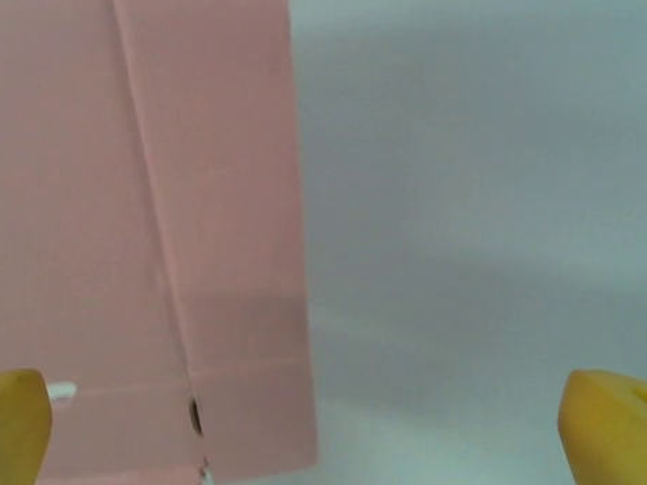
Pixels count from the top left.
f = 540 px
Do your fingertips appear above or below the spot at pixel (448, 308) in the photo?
The fingertips appear below the spot at pixel (448, 308) in the photo.
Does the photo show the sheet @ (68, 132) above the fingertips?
Yes.
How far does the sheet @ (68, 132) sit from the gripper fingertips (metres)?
It's 0.068 m.
